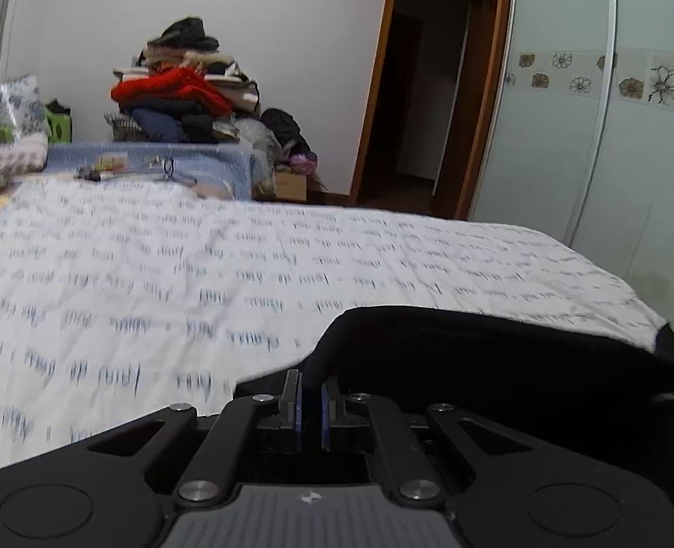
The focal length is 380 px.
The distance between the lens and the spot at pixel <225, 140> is 207 cm.
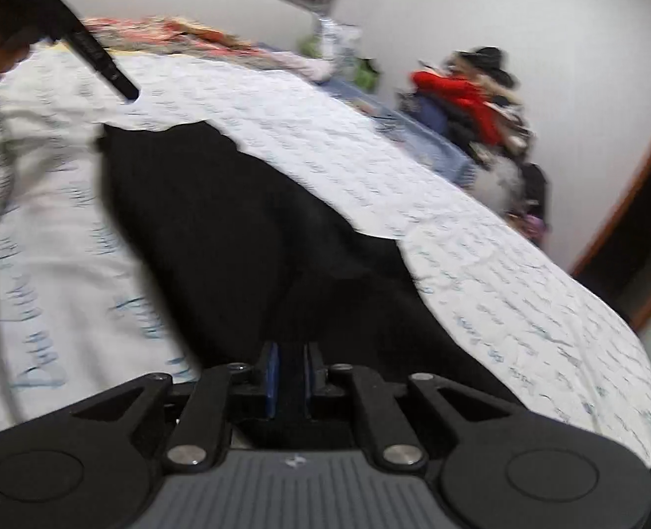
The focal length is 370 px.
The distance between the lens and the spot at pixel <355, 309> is 26 cm.
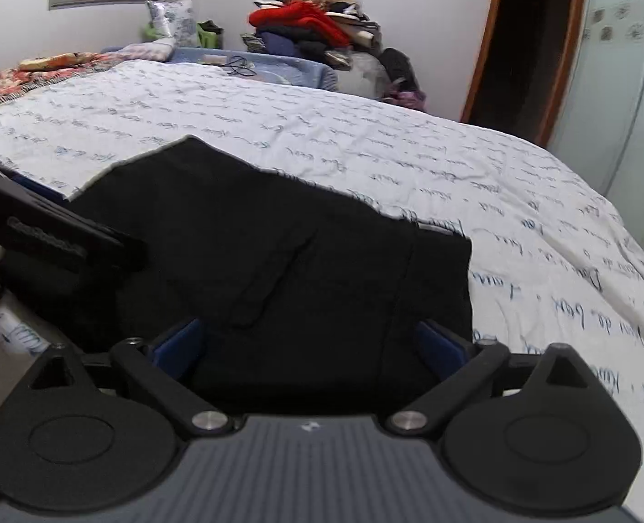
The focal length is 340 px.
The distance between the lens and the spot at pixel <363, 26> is 204 cm.
